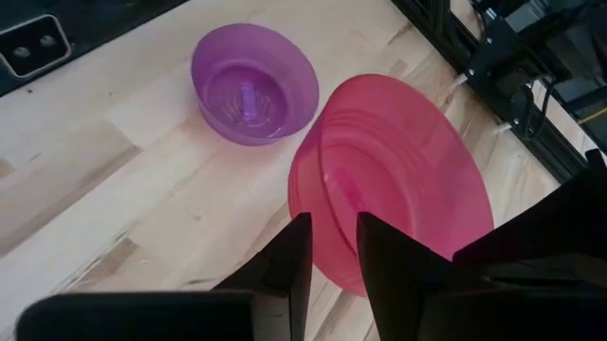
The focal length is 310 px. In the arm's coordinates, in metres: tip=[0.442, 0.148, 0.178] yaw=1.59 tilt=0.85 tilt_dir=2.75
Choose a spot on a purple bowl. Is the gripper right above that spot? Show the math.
Purple bowl: pixel (253, 77)
Spot straight below the gripper: (233, 270)
Error right in the image ≈ 0.000 m
Error up in the image ≈ 0.197 m
Image right, in the arm's axes = (cos(yaw), sin(yaw)) = (cos(1.59), sin(1.59)) = (-0.019, 1.000)
Image up, in the arm's axes = (-sin(yaw), cos(yaw)) = (-1.000, -0.019)
Move = error right · image right + error up · image up = 0.000 · (-0.019, 1.000) + 0.197 · (-1.000, -0.019) = (-0.197, -0.004) m
Goal = tip + move = (0.442, 0.148) + (-0.197, -0.004) = (0.245, 0.144) m
Length of the move = √((-0.197)² + (-0.004)²) = 0.197 m
Lined up (within 0.02 m)? 0.197 ≥ 0.02, so no
